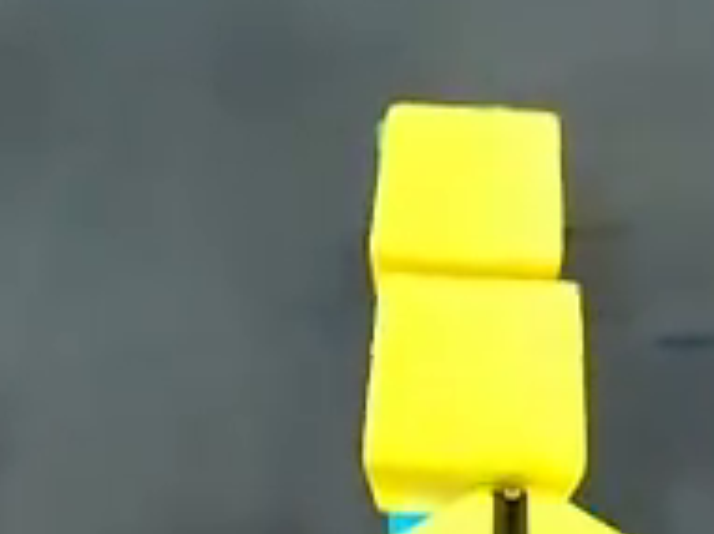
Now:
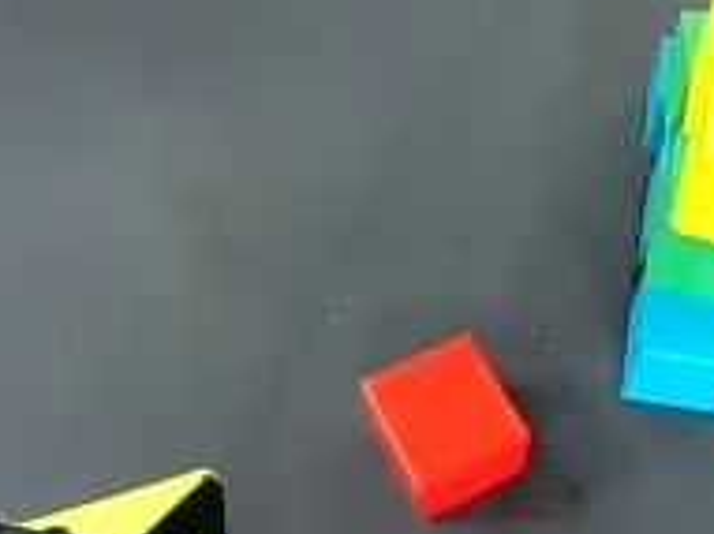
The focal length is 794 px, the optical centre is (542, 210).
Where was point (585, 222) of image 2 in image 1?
[329, 385]
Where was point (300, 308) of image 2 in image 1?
out of view
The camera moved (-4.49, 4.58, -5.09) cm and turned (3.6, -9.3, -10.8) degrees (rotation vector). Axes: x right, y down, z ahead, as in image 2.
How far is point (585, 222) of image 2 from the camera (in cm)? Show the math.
In image 1: (329, 385)
Lens distortion: too large to triangulate
Depth by eye ~ 24.9 cm
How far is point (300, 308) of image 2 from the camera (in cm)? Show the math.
In image 1: out of view, so can't triangulate
Depth by eye ~ 22.3 cm
